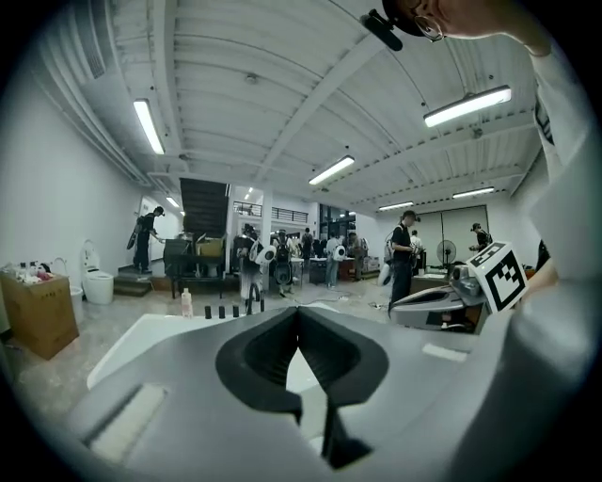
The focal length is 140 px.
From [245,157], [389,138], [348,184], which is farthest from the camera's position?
[348,184]

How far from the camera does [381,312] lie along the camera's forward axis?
2.241 meters

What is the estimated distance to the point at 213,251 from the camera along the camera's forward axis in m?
2.920

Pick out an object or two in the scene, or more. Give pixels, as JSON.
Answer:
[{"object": "bathtub", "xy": [132, 337]}]

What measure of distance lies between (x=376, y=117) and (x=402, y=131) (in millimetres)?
544

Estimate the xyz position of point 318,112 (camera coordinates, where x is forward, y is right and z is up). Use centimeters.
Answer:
(156.0, 28.2, 174.3)

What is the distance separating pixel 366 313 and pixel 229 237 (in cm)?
351.4

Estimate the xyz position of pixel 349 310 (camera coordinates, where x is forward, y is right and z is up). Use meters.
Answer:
(2.427, 0.973, -1.350)

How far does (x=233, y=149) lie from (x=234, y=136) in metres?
0.361

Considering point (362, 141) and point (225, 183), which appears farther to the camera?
point (225, 183)

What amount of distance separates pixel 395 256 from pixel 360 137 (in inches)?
78.83

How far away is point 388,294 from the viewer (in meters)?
3.162

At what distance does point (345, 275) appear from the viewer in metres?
5.163

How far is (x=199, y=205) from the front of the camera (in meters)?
3.735

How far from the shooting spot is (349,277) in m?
5.150

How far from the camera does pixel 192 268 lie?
2.757m

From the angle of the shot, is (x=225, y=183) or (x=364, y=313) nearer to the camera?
(x=364, y=313)

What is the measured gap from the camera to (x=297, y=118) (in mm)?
1572
